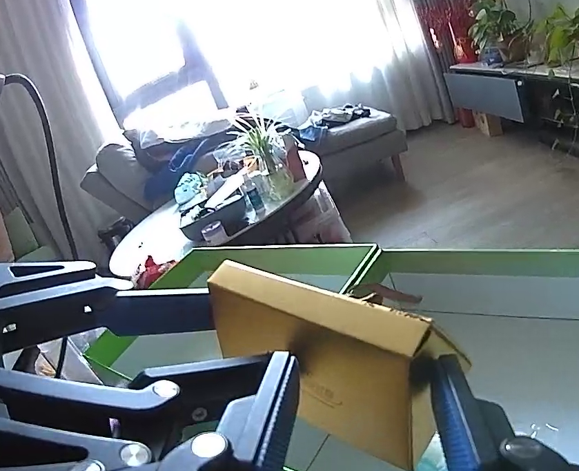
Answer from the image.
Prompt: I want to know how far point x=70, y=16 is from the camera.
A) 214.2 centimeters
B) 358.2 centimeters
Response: A

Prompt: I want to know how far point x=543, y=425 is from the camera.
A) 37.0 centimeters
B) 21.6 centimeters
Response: B

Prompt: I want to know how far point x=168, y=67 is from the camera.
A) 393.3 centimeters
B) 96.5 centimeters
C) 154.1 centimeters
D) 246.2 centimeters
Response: D

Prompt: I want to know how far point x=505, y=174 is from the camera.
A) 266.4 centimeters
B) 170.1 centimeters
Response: B

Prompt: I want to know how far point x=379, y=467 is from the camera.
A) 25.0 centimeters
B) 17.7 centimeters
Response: A

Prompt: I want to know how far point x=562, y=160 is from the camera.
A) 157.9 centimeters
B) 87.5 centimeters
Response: A

